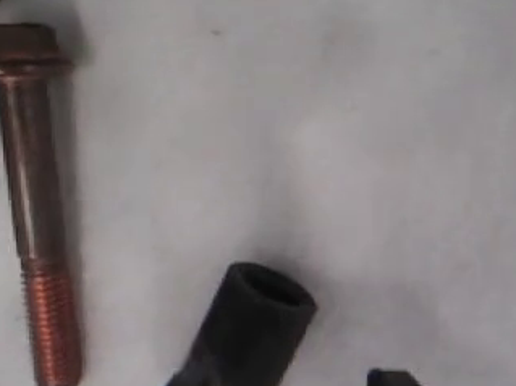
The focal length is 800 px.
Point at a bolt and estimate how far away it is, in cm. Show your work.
Position in the image: (18, 57)
Edge pixels: (6, 25), (79, 327)
Apparent span = √((79 − 6)² + (327 − 25)²) = 311 px
Actual span ≈ 6.1 cm
Distance from the camera = focal length × actual span ÷ apparent span = 800 × 6.1 ÷ 311 = 15.7 cm
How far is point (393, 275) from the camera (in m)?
0.14
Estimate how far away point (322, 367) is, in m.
0.15
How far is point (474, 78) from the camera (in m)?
0.13
